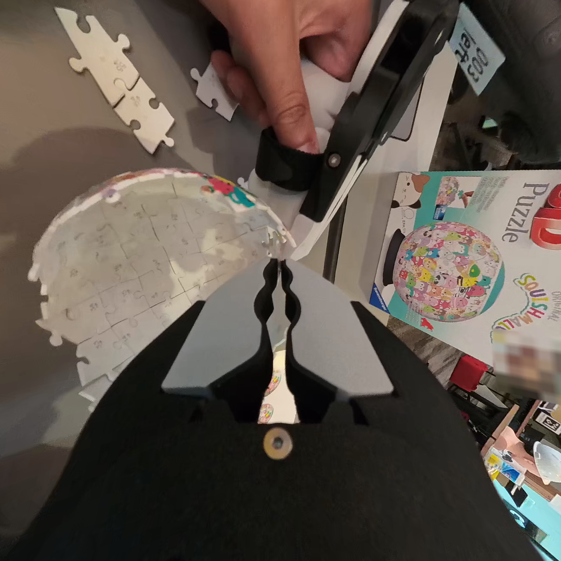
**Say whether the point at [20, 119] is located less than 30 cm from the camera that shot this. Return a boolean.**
true

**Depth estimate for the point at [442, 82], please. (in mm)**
approx. 291 mm

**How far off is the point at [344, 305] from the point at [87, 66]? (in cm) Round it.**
approx. 18 cm

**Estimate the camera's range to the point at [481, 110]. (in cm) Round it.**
approx. 155 cm

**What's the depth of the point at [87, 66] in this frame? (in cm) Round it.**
approx. 13 cm

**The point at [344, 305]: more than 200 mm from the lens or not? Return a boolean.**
false

